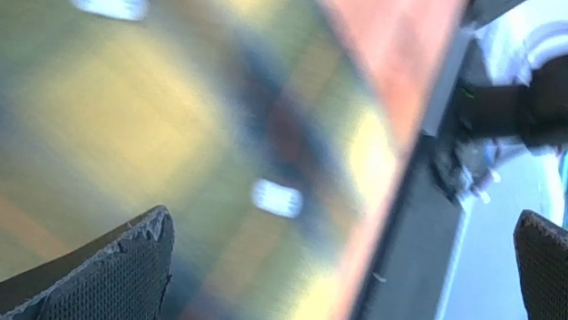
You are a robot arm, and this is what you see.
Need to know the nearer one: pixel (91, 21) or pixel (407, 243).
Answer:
pixel (91, 21)
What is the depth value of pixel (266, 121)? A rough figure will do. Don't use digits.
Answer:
thirty-five centimetres
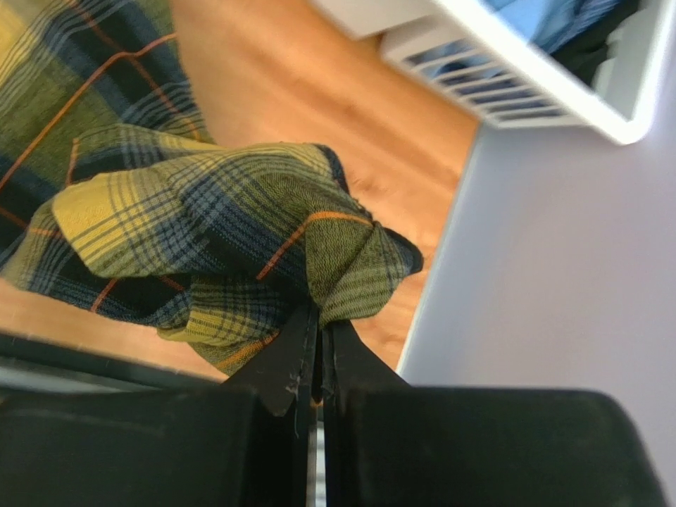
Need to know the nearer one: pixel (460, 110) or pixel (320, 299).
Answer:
pixel (320, 299)
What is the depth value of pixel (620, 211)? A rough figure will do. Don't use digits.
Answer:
thirty-six centimetres
